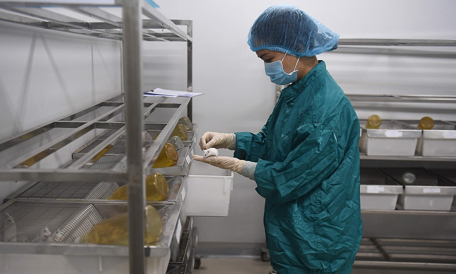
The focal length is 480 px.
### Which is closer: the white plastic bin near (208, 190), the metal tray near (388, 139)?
The white plastic bin is the nearer one.

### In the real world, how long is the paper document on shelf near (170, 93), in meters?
Best guess, 0.236 m.

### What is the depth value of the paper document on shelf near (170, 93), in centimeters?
195.0 cm from the camera.

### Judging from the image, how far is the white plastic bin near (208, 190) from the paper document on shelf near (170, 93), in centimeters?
45.4 cm

